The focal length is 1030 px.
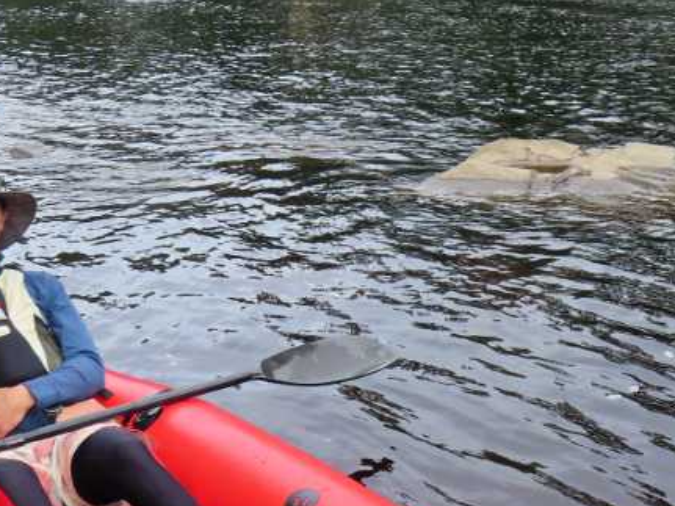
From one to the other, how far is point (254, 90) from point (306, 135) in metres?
2.61

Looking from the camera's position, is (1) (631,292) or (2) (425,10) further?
(2) (425,10)

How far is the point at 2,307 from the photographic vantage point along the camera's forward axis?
3607 mm

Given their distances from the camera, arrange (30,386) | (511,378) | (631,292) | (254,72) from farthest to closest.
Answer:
(254,72), (631,292), (511,378), (30,386)

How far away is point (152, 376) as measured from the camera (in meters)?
5.07

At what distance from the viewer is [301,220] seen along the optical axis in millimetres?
7287

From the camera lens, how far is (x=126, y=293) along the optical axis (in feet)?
20.0

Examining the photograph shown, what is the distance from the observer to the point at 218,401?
4836mm

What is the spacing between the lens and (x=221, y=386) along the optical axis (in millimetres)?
3711

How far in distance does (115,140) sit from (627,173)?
486 cm

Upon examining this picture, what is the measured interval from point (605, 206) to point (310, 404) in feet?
11.0

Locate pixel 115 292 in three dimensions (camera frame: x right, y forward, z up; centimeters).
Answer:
(-130, 613, -22)

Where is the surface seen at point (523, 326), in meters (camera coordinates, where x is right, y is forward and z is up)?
(0.97, 5.39, -0.38)

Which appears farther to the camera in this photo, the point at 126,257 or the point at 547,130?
the point at 547,130

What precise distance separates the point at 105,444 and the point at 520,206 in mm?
4675

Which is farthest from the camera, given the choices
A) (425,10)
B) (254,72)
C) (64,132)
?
(425,10)

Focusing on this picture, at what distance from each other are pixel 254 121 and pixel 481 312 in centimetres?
542

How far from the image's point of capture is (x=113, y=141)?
32.2 ft

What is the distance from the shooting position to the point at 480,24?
1682 cm

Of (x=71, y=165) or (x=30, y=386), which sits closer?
(x=30, y=386)

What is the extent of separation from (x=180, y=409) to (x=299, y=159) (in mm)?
5358

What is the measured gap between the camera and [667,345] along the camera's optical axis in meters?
5.10

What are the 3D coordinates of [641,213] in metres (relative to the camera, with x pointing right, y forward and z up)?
(2.09, 7.04, 0.27)
